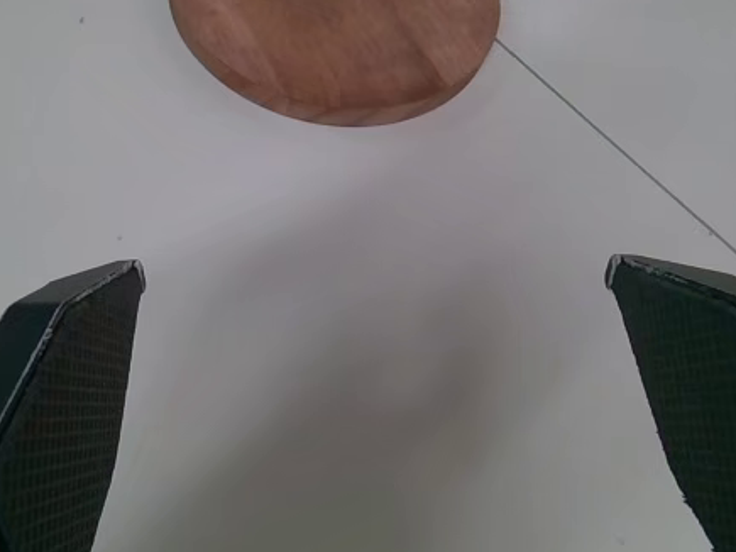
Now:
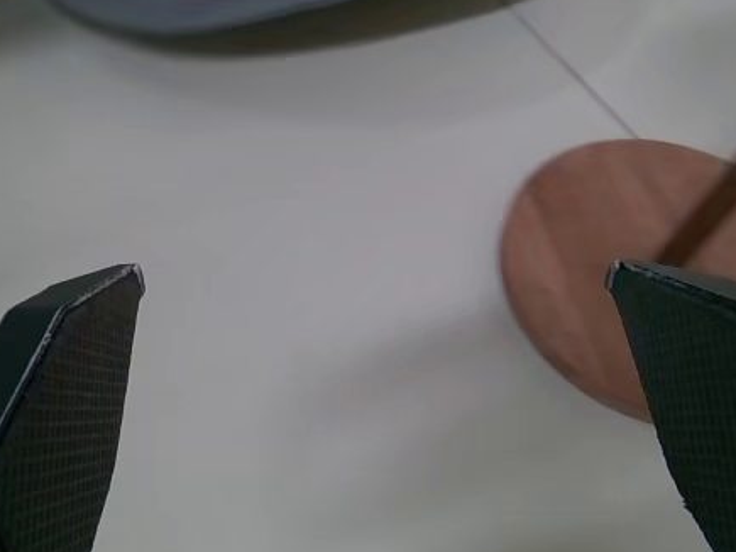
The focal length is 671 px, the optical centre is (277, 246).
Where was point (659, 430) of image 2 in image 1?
on the gripper
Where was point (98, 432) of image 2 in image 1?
on the gripper
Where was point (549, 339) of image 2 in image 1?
[221, 57]
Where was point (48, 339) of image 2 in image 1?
on the gripper
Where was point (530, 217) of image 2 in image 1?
out of view
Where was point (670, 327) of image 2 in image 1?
on the gripper
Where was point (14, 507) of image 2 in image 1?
on the gripper
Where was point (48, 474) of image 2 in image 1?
on the gripper
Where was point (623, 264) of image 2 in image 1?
on the gripper
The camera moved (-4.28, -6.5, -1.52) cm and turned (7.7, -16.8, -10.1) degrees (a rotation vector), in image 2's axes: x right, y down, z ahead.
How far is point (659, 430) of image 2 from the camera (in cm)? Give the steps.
Same point in image 1: it moves with the camera, so can't triangulate
Estimated depth ≈ 9.1 cm
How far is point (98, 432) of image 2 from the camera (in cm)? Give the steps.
Same point in image 1: it moves with the camera, so can't triangulate
Estimated depth ≈ 8.1 cm
